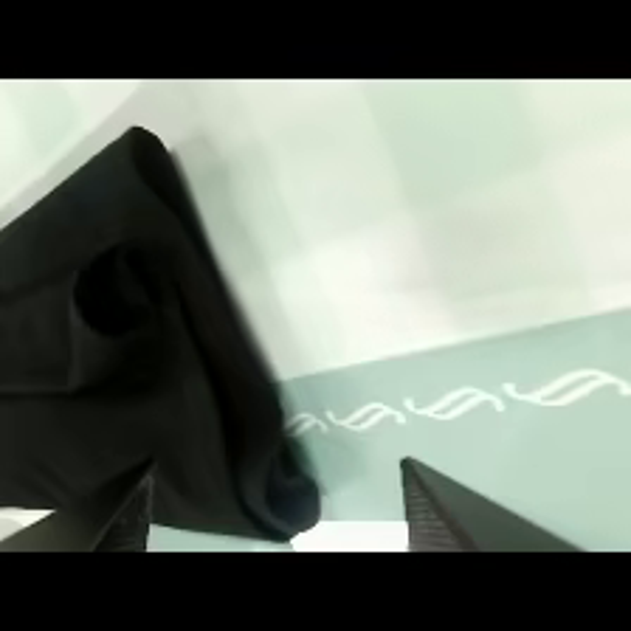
Query: Please give distance of pixel <508, 173> from pixel <409, 204>. Report lengths in millimetres. Reply in plain English.
Result: Roughly 31 mm.
Query: How far from pixel <350, 198> is pixel <257, 164>? Report lengths in millimetres. Reply in plain English.
Result: ~38 mm
Query: Work out how far pixel <409, 204> is from the camera's viewpoint. Report lengths in millimetres. Reply in plain English.
Result: Roughly 196 mm.
Query: From where this photo was taken, how far away is pixel <384, 167>? Report lengths in millimetres. Reply in plain English.
Result: Looks like 196 mm.
Query: Which has more distance from the camera: pixel <556, 364> or pixel <257, 164>? Reply in plain English.
Result: Pixel <257, 164> lies farther out.
